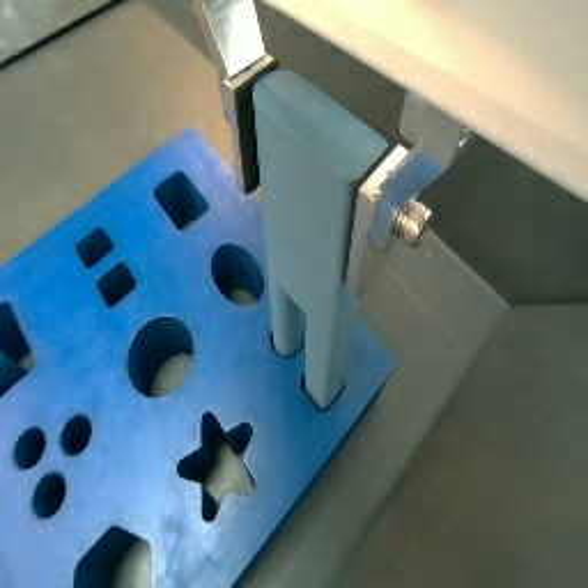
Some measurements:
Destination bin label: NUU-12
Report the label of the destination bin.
NUU-12
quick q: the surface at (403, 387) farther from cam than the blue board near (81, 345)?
yes
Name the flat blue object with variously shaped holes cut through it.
shape-sorting board
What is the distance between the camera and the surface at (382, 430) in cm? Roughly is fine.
27 cm
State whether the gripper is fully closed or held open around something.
open around an object
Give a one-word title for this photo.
Insertion
